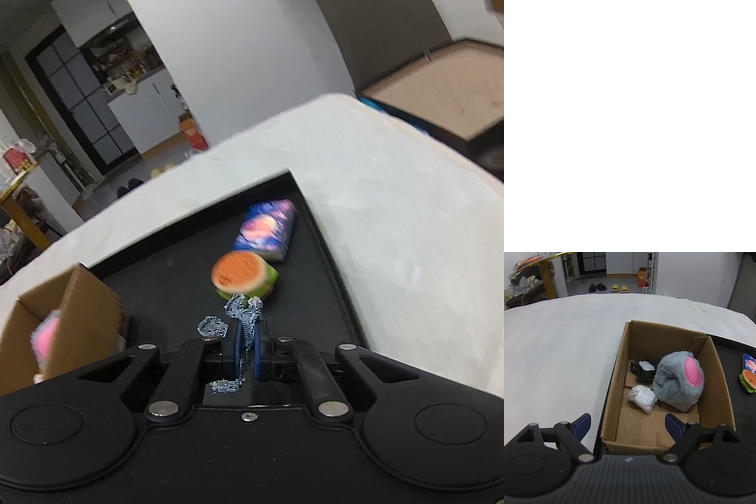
Question: Of the burger toy @ (243, 276) and the denim scrap @ (245, 323), which sits deeper in the scene?
Answer: the burger toy

Question: How far off is the black tray @ (172, 271) from the blue pack @ (269, 229)? Spell it out.
Answer: thirteen centimetres

Question: Tell me the distance from the viewpoint to the blue pack @ (269, 229). Spell it out.
Answer: twenty-seven centimetres

Question: Estimate how far from the lens the surface at (275, 315) is. Spell it out.
Answer: twenty-three centimetres

